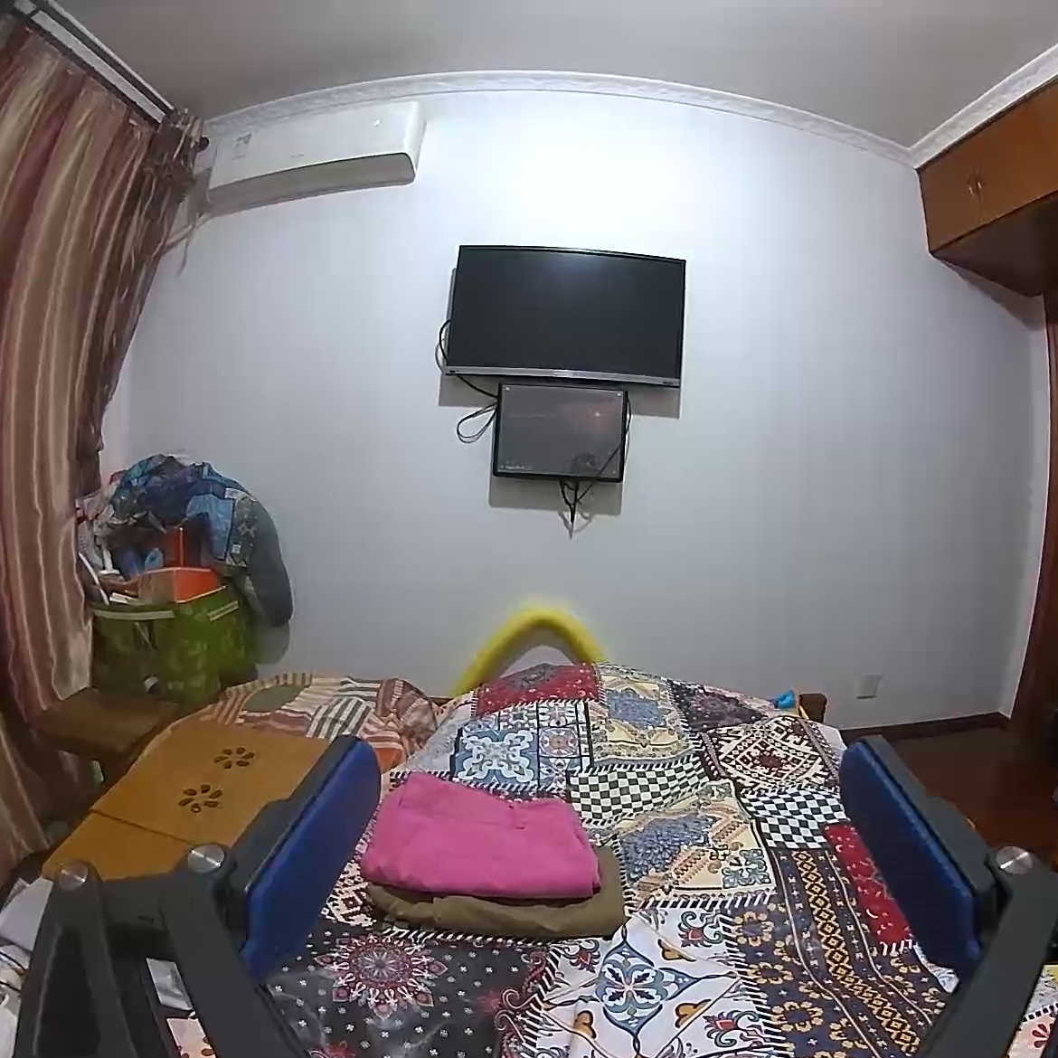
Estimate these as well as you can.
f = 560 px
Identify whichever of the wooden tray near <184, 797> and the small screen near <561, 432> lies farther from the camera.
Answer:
small screen
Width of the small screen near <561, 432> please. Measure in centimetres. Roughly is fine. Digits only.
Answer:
39
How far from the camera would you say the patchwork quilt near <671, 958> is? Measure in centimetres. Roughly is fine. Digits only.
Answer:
43
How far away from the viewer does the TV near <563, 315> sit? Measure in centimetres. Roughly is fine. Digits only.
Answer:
157
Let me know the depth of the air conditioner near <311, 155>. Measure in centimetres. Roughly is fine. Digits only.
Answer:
128
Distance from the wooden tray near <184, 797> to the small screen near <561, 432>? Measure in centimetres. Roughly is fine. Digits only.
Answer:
138
